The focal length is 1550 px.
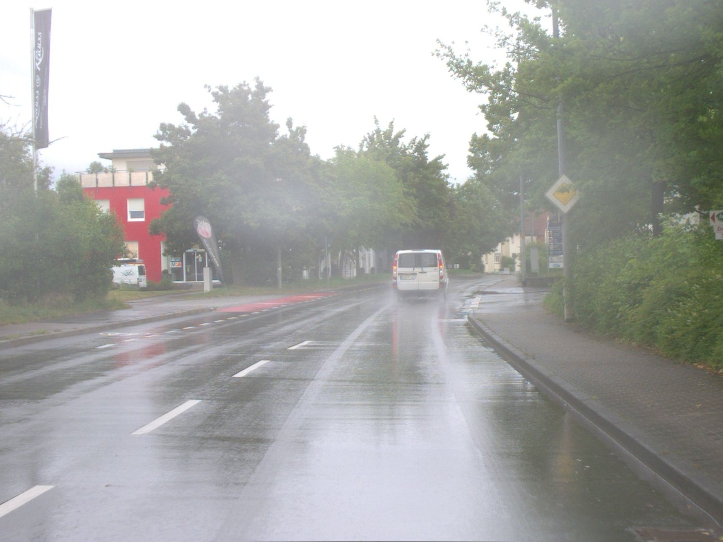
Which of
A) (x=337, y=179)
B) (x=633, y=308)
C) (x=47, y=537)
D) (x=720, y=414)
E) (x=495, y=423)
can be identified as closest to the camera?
(x=47, y=537)

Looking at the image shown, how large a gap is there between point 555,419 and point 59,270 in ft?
44.2

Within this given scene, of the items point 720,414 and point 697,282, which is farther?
point 697,282

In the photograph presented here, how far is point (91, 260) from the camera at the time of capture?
130ft

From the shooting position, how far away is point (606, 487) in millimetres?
30599

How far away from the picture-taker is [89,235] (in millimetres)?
37940

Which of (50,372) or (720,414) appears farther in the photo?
(50,372)

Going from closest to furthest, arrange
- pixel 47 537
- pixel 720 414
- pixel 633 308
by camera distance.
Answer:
1. pixel 47 537
2. pixel 720 414
3. pixel 633 308

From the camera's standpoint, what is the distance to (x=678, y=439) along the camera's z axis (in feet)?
38.3

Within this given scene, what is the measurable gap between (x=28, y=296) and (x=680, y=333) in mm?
21118

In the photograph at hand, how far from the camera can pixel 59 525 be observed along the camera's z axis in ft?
28.6

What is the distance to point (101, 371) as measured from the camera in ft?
138

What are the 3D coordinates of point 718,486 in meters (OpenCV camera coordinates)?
(2.14, 1.29, 9.30)

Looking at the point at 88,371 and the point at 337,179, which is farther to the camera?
the point at 337,179

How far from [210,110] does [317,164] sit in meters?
5.37

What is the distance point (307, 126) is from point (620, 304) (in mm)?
50278

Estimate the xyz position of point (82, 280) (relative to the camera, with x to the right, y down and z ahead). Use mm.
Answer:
(-7292, 247, 40418)

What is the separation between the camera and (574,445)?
101 ft

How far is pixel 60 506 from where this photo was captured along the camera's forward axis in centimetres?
938

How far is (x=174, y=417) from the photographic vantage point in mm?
14345

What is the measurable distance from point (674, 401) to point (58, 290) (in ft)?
86.3

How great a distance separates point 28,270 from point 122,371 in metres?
5.71

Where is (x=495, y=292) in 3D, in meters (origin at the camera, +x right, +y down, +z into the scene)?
(2.68, 0.44, 31.01)
